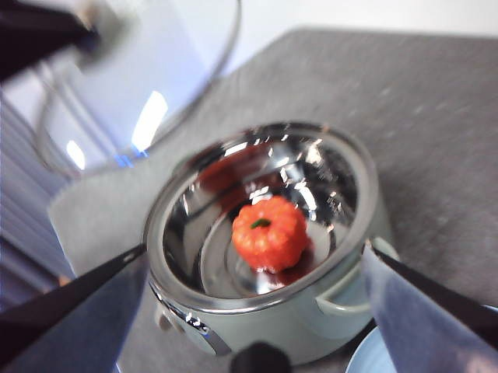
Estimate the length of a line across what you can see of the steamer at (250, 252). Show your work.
Real span ≈ 21.5 cm
Opposite edges: (151, 277), (387, 218)
Span in the image = √((387 − 151)² + (277 − 218)²) = 243 px
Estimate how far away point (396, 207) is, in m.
0.438
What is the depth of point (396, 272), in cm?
10.6
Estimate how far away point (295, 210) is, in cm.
36.8
